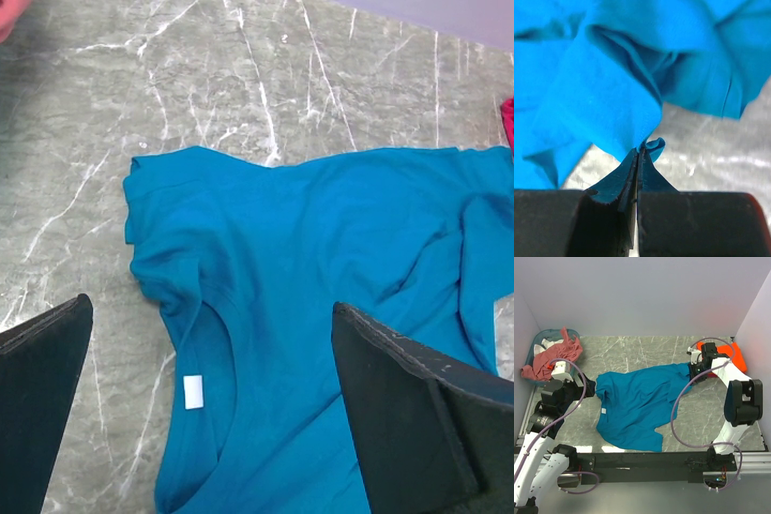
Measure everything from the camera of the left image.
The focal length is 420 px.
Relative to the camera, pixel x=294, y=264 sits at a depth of 42 centimeters.
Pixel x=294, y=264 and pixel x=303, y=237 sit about 3 centimeters from each other.
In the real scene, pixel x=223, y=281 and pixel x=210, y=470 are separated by 16 centimeters, point to point.
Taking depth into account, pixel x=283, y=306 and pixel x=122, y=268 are 15 centimeters apart.
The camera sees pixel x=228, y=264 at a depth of 37 centimeters.
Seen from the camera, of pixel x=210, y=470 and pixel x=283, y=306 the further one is pixel x=283, y=306.
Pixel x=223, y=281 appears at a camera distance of 37 centimeters.
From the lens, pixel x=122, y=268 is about 36 centimeters away.
